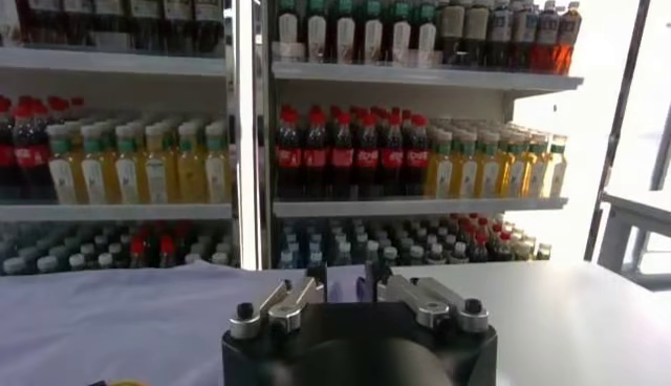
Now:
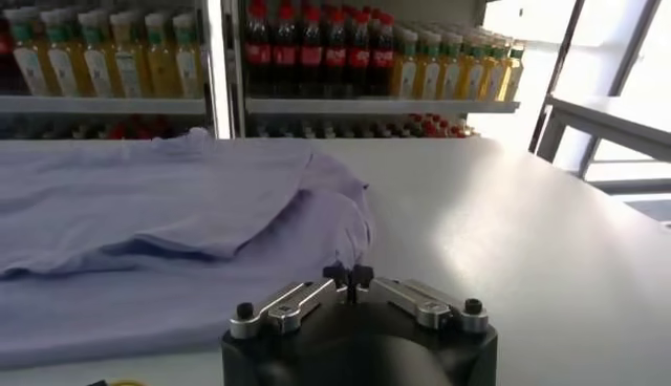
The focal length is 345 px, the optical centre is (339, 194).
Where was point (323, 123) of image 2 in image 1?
[353, 221]
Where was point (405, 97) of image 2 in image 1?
[441, 196]
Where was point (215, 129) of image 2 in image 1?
[240, 232]
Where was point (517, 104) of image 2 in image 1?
[564, 200]
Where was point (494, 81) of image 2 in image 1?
[536, 177]
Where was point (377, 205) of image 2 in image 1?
out of view
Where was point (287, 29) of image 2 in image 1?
[318, 133]
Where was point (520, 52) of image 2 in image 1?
[561, 148]
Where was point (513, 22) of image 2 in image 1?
[548, 118]
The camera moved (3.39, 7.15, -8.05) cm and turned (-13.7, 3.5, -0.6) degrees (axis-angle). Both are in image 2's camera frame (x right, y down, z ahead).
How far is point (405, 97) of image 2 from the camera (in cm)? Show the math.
In image 1: (441, 196)
Lens distortion: small
Without the rotation = (441, 196) rotated by (13.7, -3.5, 0.6) degrees = (421, 114)
Shift in y = 114 - 97 = 17 px
Pixels from centre = 114 - 194 = -80 px
Depth = (focal length * move down - pixels from centre * move ahead) / shift = (345 * 7.15 - (-80) * (-8.05)) / 17 = (2466.75 - 644) / 17 = 1822.75 / 17 = 107.2 cm
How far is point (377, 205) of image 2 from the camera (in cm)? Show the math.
In image 1: out of view, so can't triangulate
Depth by eye ≈ 35.8 cm
